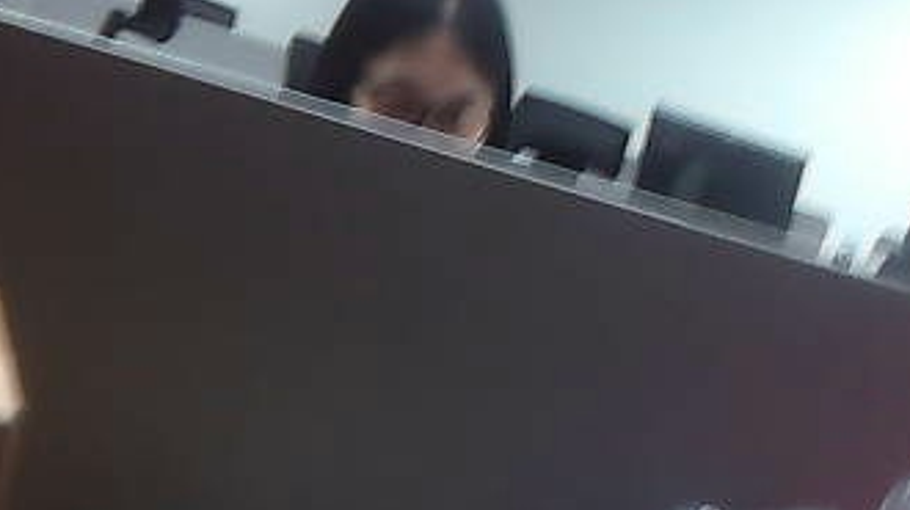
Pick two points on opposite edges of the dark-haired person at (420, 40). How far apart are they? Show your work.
True size ≈ 19.8 cm
Opposite edges: (336, 15), (513, 69)
Apparent size = √((513 − 336)² + (69 − 15)²) = 185 px
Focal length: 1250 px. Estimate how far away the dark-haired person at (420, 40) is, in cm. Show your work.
Distance = focal length × true size ÷ apparent size = 1250 × 19.8 ÷ 185 = 133.8 cm
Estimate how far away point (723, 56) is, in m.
4.39
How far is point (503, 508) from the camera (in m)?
0.80
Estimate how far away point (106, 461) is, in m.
0.73
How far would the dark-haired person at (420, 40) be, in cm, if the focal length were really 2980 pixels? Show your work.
Distance = focal length × true size ÷ apparent size = 2980 × 19.8 ÷ 185 = 318.9 cm
